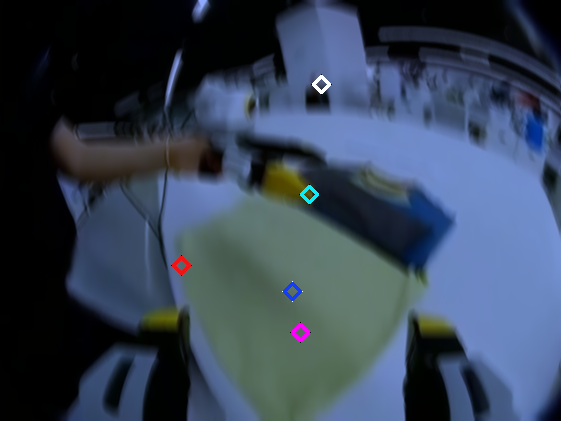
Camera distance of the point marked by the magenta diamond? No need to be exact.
~17 centimetres
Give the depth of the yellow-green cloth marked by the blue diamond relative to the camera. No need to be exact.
~22 centimetres
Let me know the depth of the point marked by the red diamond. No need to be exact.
~30 centimetres
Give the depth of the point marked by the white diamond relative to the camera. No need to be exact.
~249 centimetres
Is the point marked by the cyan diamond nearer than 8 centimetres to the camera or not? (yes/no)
No
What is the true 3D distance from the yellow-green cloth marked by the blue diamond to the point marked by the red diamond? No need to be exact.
~20 centimetres
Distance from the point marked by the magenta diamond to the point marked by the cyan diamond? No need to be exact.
~14 centimetres
